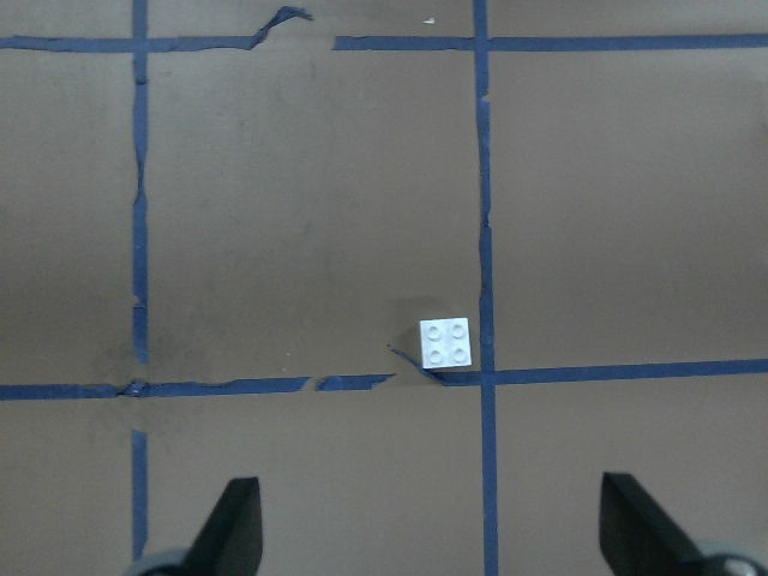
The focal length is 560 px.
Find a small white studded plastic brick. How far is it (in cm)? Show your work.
Location: (444, 336)
Opposite edges: (421, 345), (469, 341)
Apparent span = √((469 - 421)² + (345 - 341)²) = 48 px
True span ≈ 3.1 cm
Depth = focal length · true span / apparent span = 560 · 3.1 / 48 = 36.2 cm
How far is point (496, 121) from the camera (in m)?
0.395
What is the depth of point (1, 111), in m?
0.380
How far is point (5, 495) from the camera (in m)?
0.369
